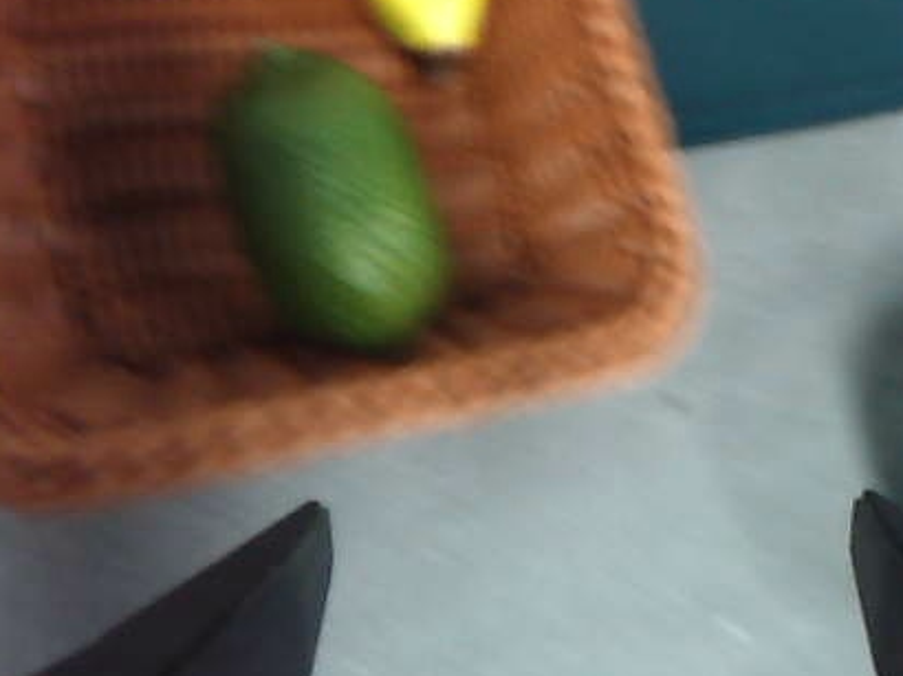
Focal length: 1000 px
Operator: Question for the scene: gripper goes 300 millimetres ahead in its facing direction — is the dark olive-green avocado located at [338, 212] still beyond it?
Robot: No
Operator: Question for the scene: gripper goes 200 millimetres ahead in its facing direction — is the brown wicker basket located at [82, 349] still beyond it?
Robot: No
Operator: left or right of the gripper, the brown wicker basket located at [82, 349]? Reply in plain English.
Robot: The lateral correction needed for the brown wicker basket located at [82, 349] is to the left.
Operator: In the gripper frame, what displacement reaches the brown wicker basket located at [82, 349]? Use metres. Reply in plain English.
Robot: The hand-frame displacement from the fingertips to the brown wicker basket located at [82, 349] is 0.140 metres left, 0.041 metres down and 0.144 metres forward.
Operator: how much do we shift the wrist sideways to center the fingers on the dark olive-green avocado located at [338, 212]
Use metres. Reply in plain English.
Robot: I need to move sideways to line up with the dark olive-green avocado located at [338, 212], and the move is 0.066 metres left.
